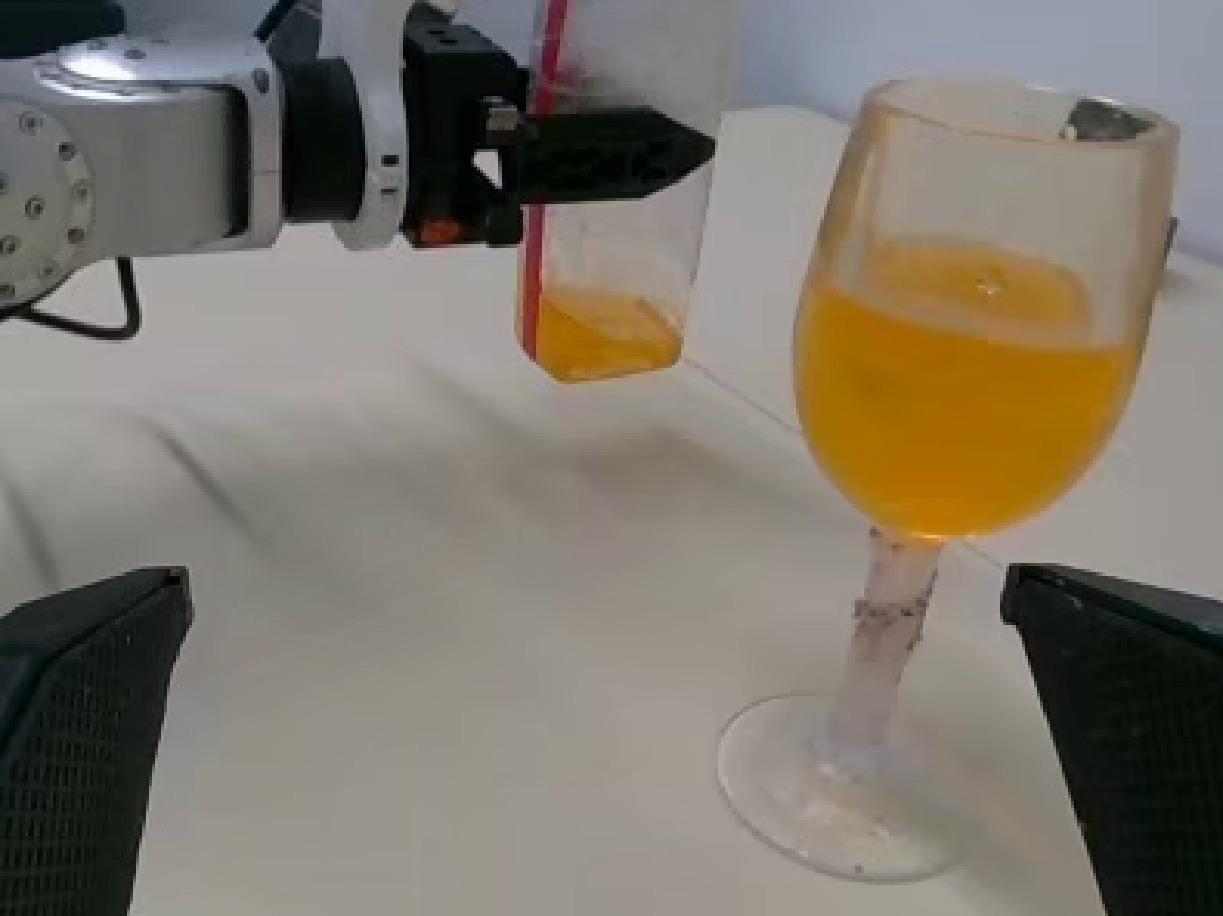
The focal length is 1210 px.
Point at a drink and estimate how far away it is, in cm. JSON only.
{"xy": [958, 394], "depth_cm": 22.5}
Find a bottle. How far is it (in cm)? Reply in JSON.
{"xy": [633, 32], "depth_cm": 35.0}
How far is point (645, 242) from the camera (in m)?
0.392
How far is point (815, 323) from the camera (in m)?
0.244
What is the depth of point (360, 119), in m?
0.338
